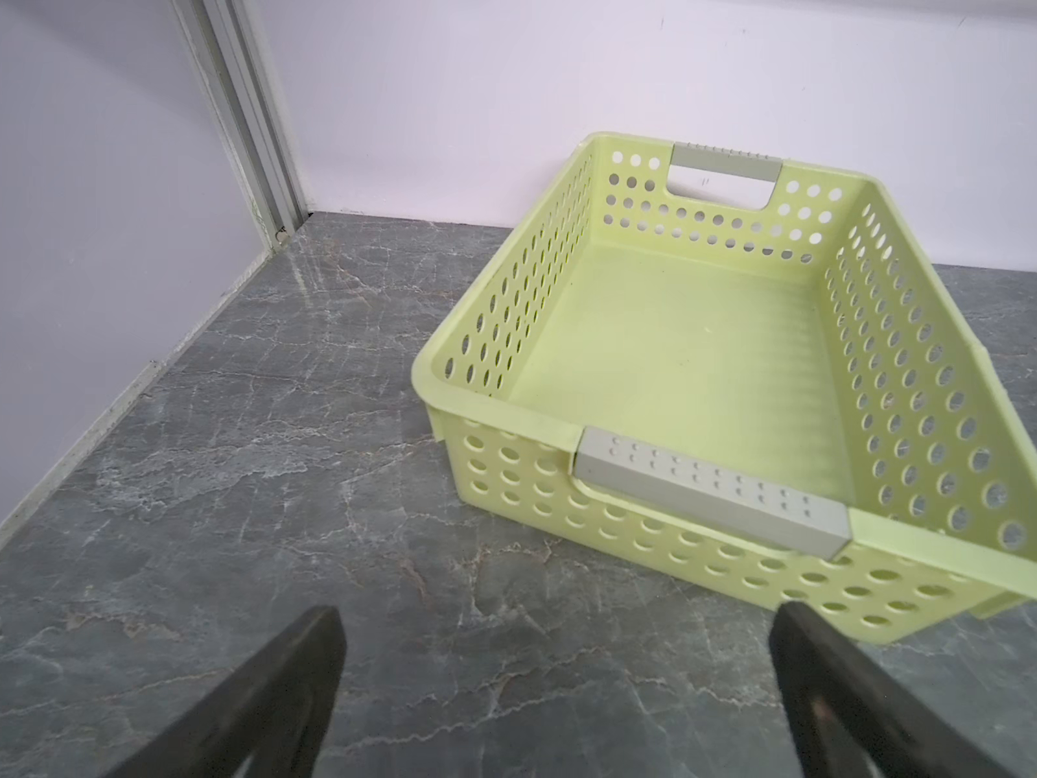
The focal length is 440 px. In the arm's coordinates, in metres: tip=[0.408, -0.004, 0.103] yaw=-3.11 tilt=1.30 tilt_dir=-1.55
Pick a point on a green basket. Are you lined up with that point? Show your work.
Green basket: at (707, 384)
Spot straight below the gripper: (532, 741)
Gap right in the image ≈ 0.105 m
Gap up in the image ≈ 0.167 m
Image right, in the arm's axes = (cos(yaw), sin(yaw)) = (cos(-3.11), sin(-3.11)) = (-1.000, -0.032)
Image up, in the arm's axes = (-sin(yaw), cos(yaw)) = (0.032, -1.000)
Move = gap right · image right + gap up · image up = 0.105 · (-1.000, -0.032) + 0.167 · (0.032, -1.000) = (-0.100, -0.170) m
Goal = tip + move = (0.408, -0.004) + (-0.100, -0.170) = (0.308, -0.174) m
Distance to move = √((-0.100)² + (-0.170)²) = 0.197 m
Lined up (within 0.02 m)? 0.197 ≥ 0.02, so no
